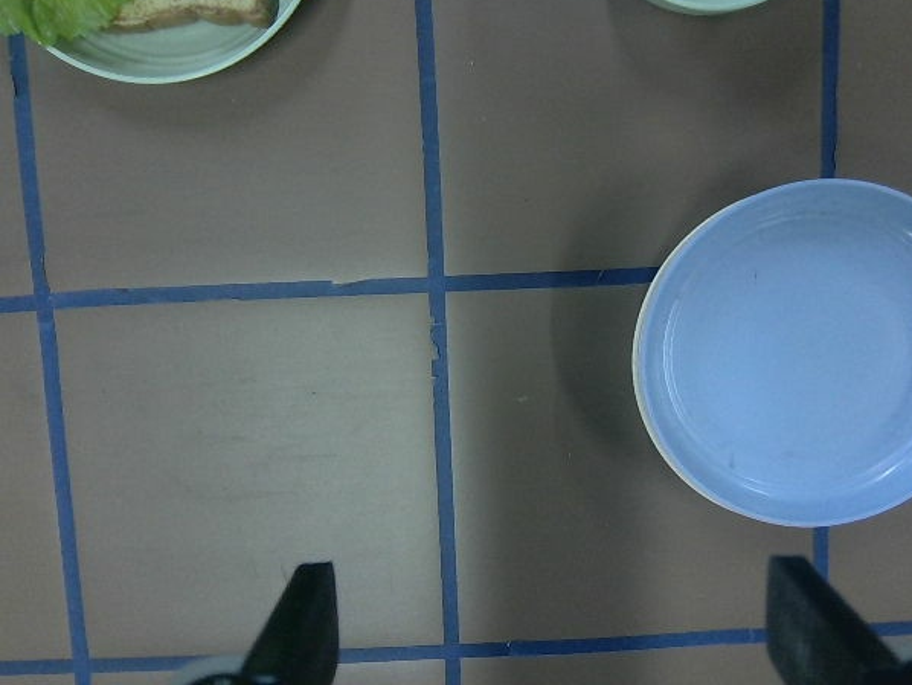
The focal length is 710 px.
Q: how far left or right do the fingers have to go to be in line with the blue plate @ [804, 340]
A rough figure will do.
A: right 181 millimetres
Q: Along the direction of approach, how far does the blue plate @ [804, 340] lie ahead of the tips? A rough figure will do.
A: 280 millimetres
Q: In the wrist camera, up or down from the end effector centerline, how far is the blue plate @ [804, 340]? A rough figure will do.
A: up 16 millimetres
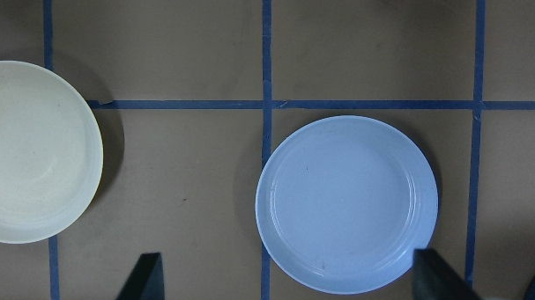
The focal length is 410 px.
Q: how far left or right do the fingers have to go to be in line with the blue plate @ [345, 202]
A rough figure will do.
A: right 92 millimetres
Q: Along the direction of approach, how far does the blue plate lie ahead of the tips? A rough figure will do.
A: 307 millimetres
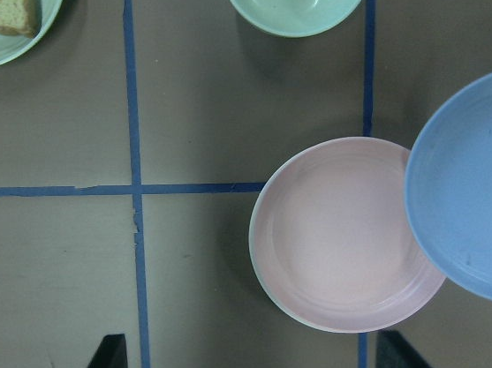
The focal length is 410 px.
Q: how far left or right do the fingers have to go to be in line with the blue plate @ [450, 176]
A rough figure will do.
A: right 206 millimetres
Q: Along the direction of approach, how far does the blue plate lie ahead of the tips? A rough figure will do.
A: 226 millimetres
